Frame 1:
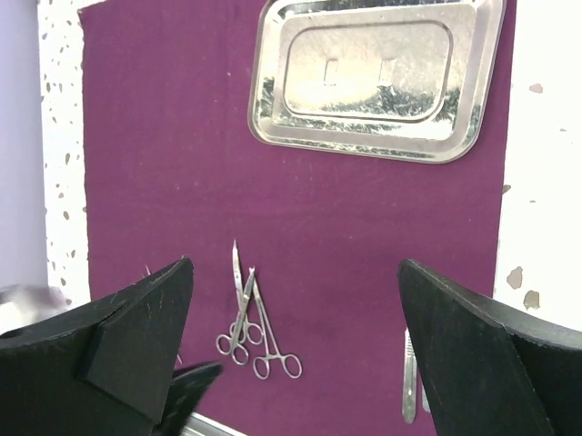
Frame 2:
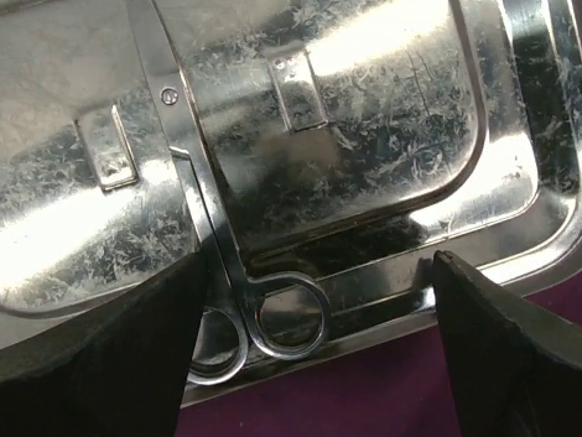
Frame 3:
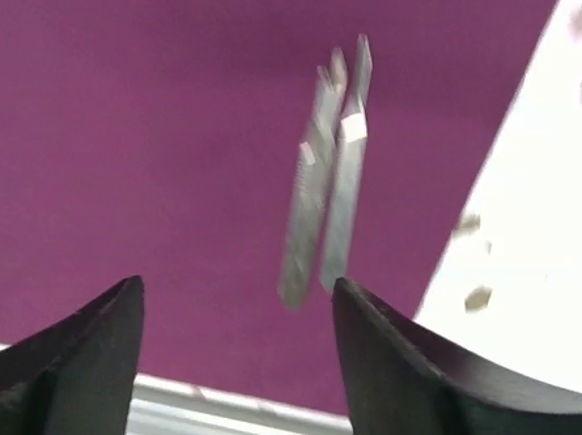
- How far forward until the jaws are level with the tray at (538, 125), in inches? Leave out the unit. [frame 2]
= 1.3
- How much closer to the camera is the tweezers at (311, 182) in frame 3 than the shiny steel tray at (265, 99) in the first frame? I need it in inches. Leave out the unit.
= 7.2
